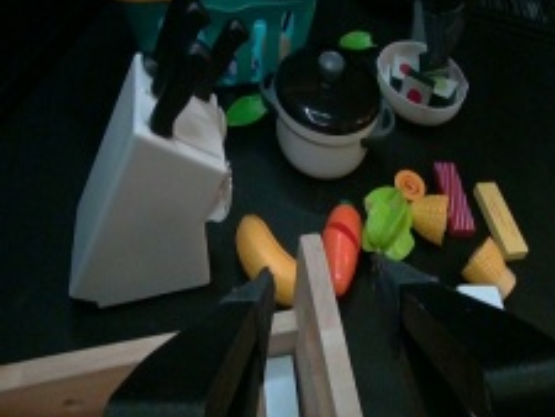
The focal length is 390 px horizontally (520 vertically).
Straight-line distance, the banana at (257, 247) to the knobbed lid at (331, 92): 5.5 in.
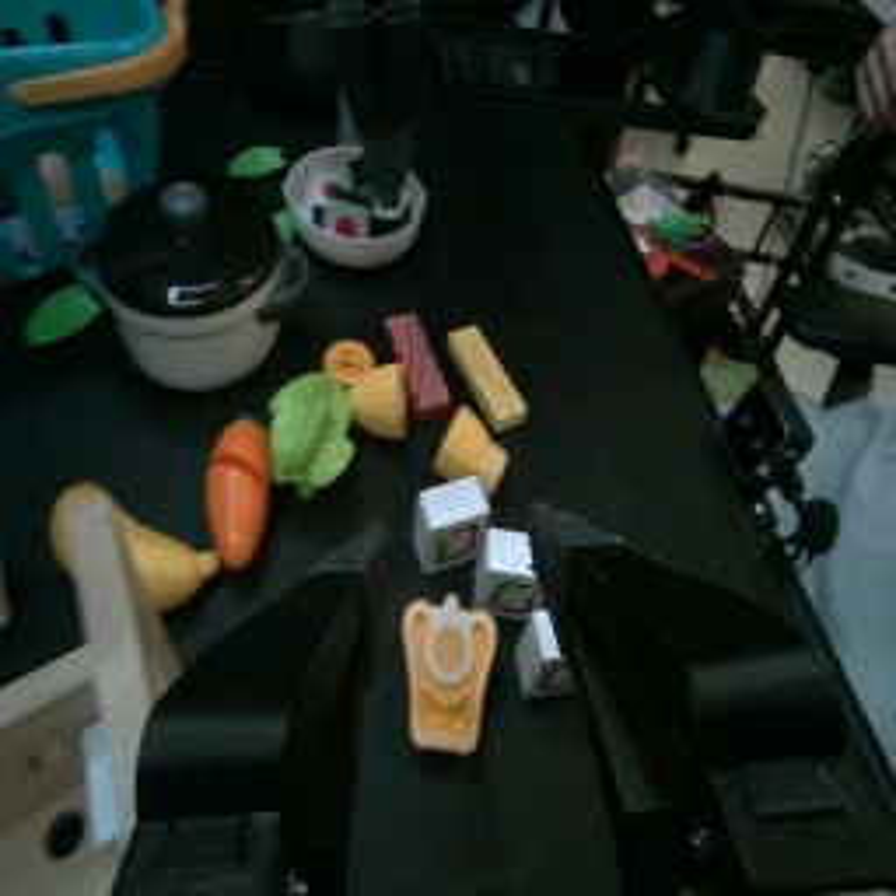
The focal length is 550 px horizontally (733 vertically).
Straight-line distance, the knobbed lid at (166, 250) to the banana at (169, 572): 6.0 in.
